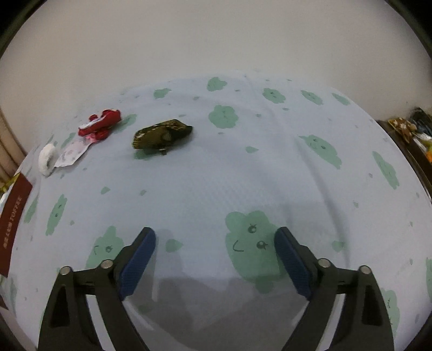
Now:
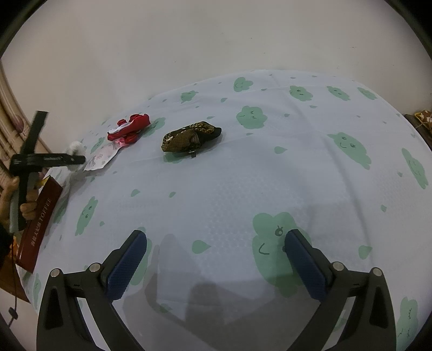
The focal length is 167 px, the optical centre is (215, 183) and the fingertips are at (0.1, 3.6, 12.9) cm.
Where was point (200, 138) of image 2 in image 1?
[171, 136]
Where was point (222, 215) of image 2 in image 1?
[194, 214]
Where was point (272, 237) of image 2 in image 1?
[245, 234]
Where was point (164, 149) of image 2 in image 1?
[134, 146]
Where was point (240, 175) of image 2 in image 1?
[212, 173]
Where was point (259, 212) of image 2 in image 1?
[232, 211]
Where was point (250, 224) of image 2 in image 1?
[223, 222]
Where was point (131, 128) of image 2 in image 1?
[103, 124]
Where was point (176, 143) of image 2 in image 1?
[147, 140]
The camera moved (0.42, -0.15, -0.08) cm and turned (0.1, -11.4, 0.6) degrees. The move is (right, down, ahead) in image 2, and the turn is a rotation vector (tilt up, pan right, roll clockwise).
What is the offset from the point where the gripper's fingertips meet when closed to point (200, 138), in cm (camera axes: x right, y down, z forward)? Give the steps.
Match in image 1: (171, 136)
Lens distortion: small
With the camera's turn undone = (171, 136) rotated by (-0.1, 11.4, -0.6) degrees = (205, 138)
Parallax in x = 205 - 200 = 5 px, too small to triangulate
Depth ~ 18.6 cm
Right of the camera = (x - centre x) * depth / focal length = (200 - 215) * 18.6 / 167 = -1.7 cm
Down from the camera = (y - centre y) * depth / focal length = (138 - 183) * 18.6 / 167 = -5.0 cm
Offset = (right, down, depth) - fingertips = (-1.7, -5.0, 18.6) - (0.1, 3.6, 12.9) = (-1.8, -8.6, 5.7) cm
Between the fingers? no
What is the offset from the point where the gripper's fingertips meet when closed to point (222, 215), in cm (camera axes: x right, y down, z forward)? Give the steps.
Match in image 1: (194, 214)
Lens distortion: small
With the camera's turn undone = (194, 214) rotated by (-0.1, 11.4, -0.6) degrees = (228, 214)
Parallax in x = 228 - 222 = 6 px, too small to triangulate
Depth ~ 13.7 cm
Right of the camera = (x - centre x) * depth / focal length = (222 - 215) * 13.7 / 167 = 0.6 cm
Down from the camera = (y - centre y) * depth / focal length = (215 - 183) * 13.7 / 167 = 2.6 cm
Offset = (right, down, depth) - fingertips = (0.6, 2.6, 13.7) - (0.1, 3.6, 12.9) = (0.5, -1.0, 0.8) cm
Between the fingers? maybe
